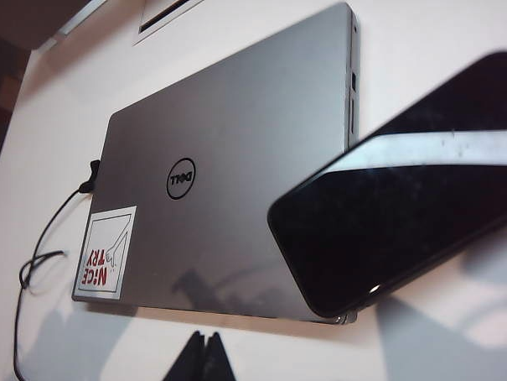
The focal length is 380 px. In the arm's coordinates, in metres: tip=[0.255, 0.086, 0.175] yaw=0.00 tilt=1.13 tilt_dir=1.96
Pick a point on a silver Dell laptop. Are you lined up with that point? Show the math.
Silver Dell laptop: pixel (199, 159)
Where the gripper would land, going straight down: (407, 370)
Offset right in the picture ~ -0.146 m
Offset up in the picture ~ 0.170 m
Picture right, in the arm's axes = (cos(yaw), sin(yaw)) = (cos(0.00), sin(0.00)) = (1.000, 0.000)
Picture up, in the arm's axes = (-sin(yaw), cos(yaw)) = (0.000, 1.000)
Move = offset right * picture right + offset up * picture up = -0.146 * (1.000, 0.000) + 0.170 * (0.000, 1.000) = (-0.146, 0.170) m
Goal = tip + move = (0.255, 0.086) + (-0.146, 0.170) = (0.109, 0.256) m
Distance to move = sqrt((-0.146)**2 + 0.170**2) = 0.224 m
Lined up (within 0.02 m)? 0.224 >= 0.02, so no
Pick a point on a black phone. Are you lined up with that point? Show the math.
Black phone: pixel (418, 189)
Where the gripper would land, going straight down: (407, 370)
Offset right in the picture ~ 0.028 m
Offset up in the picture ~ 0.086 m
Picture right, in the arm's axes = (cos(yaw), sin(yaw)) = (cos(0.00), sin(0.00)) = (1.000, 0.000)
Picture up, in the arm's axes = (-sin(yaw), cos(yaw)) = (0.000, 1.000)
Move = offset right * picture right + offset up * picture up = 0.028 * (1.000, 0.000) + 0.086 * (0.000, 1.000) = (0.028, 0.086) m
Goal = tip + move = (0.255, 0.086) + (0.028, 0.086) = (0.283, 0.172) m
Distance to move = sqrt(0.028**2 + 0.086**2) = 0.090 m
Lined up (within 0.02 m)? 0.090 >= 0.02, so no
